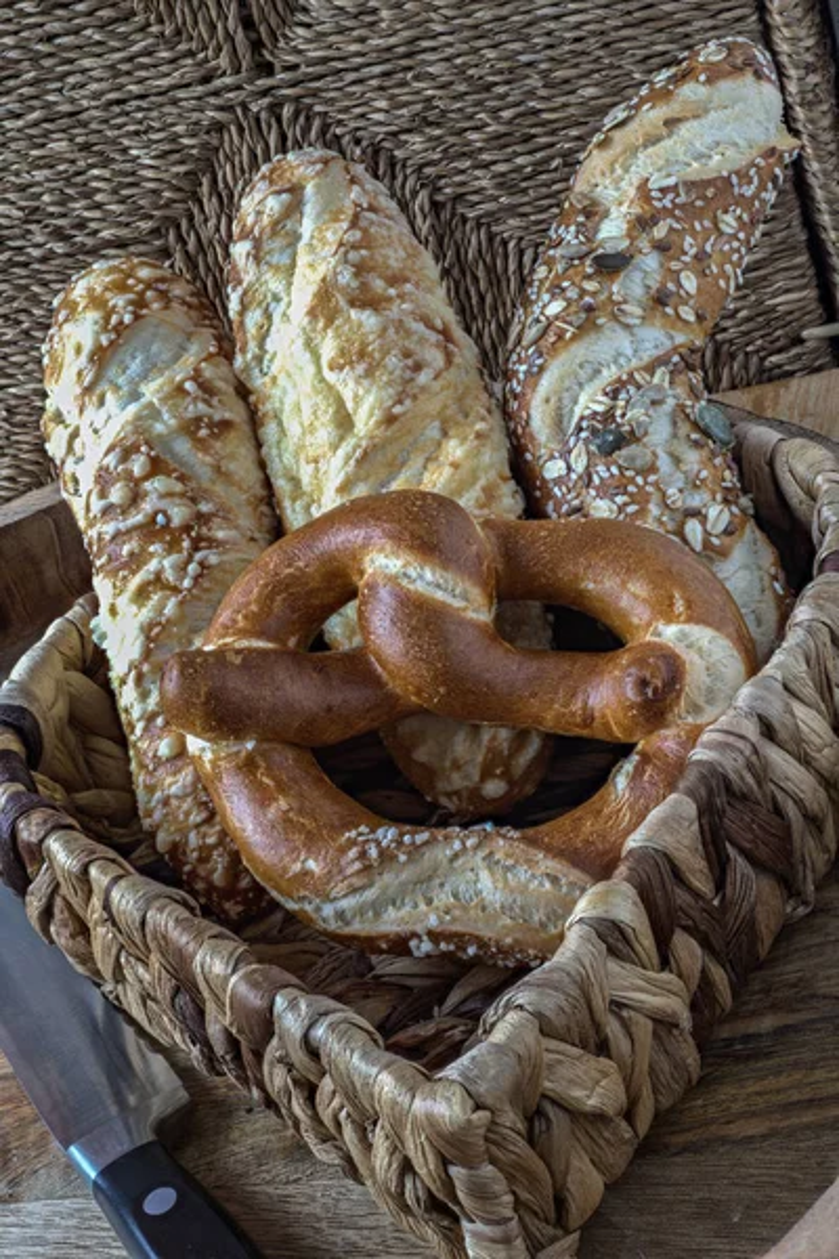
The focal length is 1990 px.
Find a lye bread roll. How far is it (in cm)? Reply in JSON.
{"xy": [374, 414], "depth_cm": 54.4}
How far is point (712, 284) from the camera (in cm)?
55.7
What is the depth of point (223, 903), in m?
0.523
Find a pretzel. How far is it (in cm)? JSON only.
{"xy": [447, 676], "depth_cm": 48.0}
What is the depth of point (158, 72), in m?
0.696
